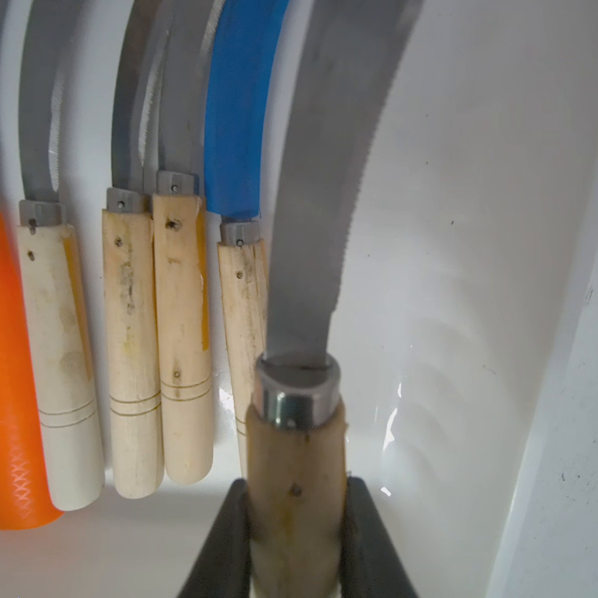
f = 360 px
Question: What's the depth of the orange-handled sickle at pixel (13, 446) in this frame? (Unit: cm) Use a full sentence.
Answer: Along the camera's viewing axis, the orange-handled sickle at pixel (13, 446) is 17.1 cm out.

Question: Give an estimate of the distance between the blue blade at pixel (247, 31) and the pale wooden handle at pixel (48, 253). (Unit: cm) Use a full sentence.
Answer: The estimated distance from the pale wooden handle at pixel (48, 253) to the blue blade at pixel (247, 31) is 12.1 cm.

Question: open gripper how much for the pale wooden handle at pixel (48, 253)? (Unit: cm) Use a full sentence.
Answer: A gripper closing on the pale wooden handle at pixel (48, 253) needs an opening of about 2.6 cm.

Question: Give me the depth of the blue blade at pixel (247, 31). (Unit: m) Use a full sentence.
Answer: From the viewpoint of this photo, the blue blade at pixel (247, 31) is 0.142 m away.

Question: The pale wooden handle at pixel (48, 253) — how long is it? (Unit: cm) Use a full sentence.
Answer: The actual length of the pale wooden handle at pixel (48, 253) is close to 13.4 cm.

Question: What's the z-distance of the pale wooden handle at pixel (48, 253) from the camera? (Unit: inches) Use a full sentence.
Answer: The z-distance from the camera to the pale wooden handle at pixel (48, 253) is 6.1 in.

